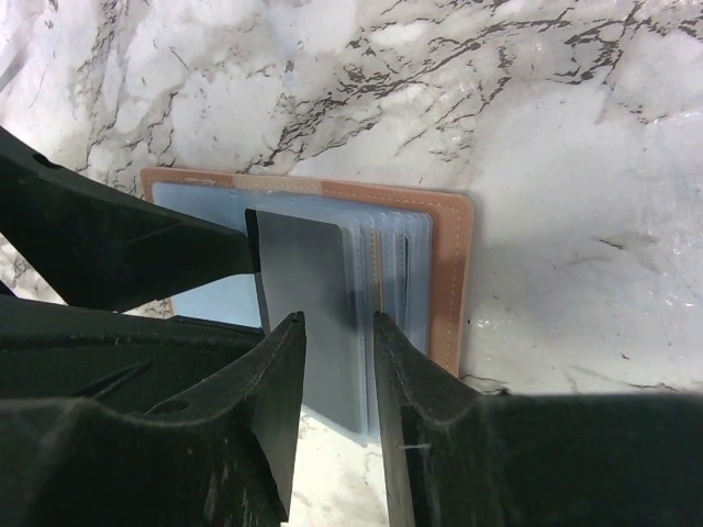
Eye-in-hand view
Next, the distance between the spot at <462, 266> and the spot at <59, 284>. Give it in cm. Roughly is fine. distance from the spot at <462, 266> to the spot at <59, 284> is roughly 15 cm
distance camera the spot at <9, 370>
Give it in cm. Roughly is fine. Measured from the camera, the spot at <9, 370> is 10 cm away.
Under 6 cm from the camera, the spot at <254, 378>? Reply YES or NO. NO
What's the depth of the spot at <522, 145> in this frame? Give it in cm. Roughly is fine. The spot at <522, 145> lies at roughly 13 cm from the camera.
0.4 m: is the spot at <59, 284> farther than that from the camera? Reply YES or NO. NO
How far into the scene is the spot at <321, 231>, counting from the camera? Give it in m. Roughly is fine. The z-distance from the camera to the spot at <321, 231> is 0.14 m.
